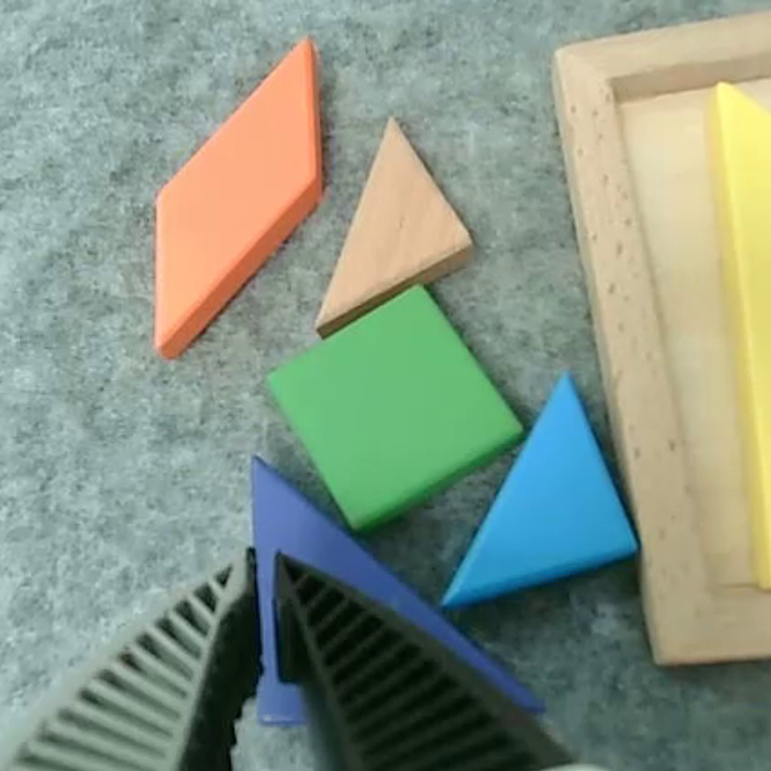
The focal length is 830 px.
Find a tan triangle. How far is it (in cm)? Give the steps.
Location: (406, 240)
Edges: (352, 225), (462, 264)
Size in pixels = √((462 - 352)² + (264 - 225)²) = 117 px
Real size ≈ 2.3 cm
Distance = focal length · real size / size in pixels = 830 · 2.3 / 117 = 16.3 cm
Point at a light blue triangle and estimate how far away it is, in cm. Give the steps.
Location: (555, 526)
Edges: (502, 488), (627, 554)
Size in pixels = √((627 - 502)² + (554 - 488)²) = 141 px
Real size ≈ 2.2 cm
Distance = focal length · real size / size in pixels = 830 · 2.2 / 141 = 13.0 cm
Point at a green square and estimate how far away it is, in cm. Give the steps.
Location: (393, 408)
Edges: (311, 457), (473, 360)
Size in pixels = √((473 - 311)² + (457 - 360)²) = 189 px
Real size ≈ 3.4 cm
Distance = focal length · real size / size in pixels = 830 · 3.4 / 189 = 14.9 cm
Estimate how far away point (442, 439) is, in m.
0.147
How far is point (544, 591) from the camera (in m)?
0.147
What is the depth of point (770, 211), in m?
0.140
